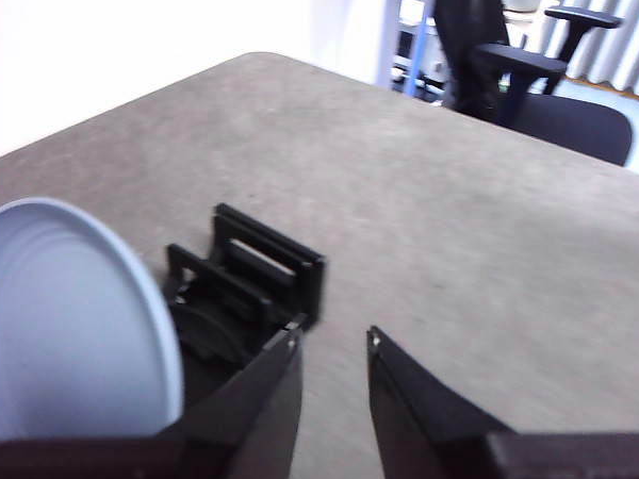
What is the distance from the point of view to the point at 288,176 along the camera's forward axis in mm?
615

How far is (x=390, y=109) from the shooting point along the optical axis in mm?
770

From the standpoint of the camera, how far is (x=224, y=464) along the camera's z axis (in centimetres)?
6.9

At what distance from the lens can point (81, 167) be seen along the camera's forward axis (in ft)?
1.968

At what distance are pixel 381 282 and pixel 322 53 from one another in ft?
2.577

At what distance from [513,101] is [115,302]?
3.833 feet

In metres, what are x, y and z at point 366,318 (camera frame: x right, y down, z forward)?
(0.044, 0.074, 0.446)

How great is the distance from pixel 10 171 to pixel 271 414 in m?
0.615

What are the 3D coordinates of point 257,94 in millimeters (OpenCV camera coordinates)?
(-99, -232, 780)

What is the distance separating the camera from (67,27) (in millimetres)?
601

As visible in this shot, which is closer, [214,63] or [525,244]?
[525,244]

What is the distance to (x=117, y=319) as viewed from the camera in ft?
0.926

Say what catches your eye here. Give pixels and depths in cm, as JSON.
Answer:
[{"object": "blue plate", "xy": [77, 325], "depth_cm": 29.3}, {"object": "office chair", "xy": [519, 64], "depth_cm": 113.2}]

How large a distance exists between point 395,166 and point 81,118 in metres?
0.431

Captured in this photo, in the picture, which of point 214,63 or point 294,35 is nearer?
point 214,63

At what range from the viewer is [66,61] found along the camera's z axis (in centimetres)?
62.0

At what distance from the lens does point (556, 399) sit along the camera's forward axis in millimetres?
392

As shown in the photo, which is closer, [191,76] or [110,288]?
[110,288]
